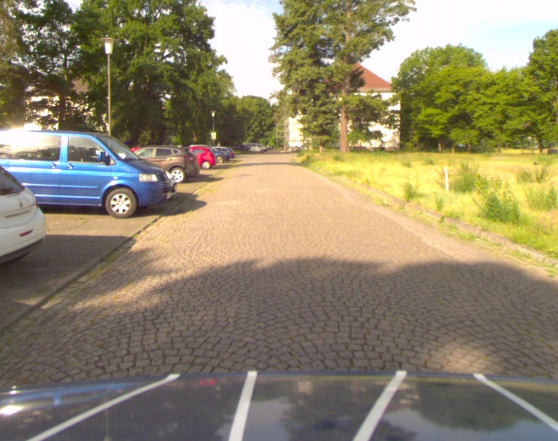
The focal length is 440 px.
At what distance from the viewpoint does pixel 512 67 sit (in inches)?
1922

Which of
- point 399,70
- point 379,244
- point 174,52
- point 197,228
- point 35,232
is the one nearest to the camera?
point 35,232

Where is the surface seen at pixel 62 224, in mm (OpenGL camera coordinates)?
(-4688, -85, -9374)

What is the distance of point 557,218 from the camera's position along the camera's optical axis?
892cm

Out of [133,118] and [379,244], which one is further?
[133,118]

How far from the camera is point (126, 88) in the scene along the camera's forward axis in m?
53.9

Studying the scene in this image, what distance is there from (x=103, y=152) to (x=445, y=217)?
24.7 feet

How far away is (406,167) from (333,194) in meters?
13.8

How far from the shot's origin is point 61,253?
7.17 m

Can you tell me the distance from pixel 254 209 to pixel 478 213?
5.48 m

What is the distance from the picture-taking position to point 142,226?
9.62m

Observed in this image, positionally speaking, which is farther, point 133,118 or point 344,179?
point 133,118

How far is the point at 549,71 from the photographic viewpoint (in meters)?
36.9

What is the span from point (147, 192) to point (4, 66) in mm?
30605

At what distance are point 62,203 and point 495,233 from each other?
8.63m

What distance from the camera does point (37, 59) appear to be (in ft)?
140

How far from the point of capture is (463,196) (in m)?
11.4

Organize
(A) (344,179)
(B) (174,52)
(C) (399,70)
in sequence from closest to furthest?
(A) (344,179)
(B) (174,52)
(C) (399,70)

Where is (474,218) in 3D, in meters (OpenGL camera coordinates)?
(3.95, 0.08, -9.34)

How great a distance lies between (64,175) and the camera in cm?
940

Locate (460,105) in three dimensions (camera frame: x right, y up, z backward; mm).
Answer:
(20623, 13160, -50193)

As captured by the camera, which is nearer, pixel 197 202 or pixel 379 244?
pixel 379 244

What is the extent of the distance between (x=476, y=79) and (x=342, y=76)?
608 inches
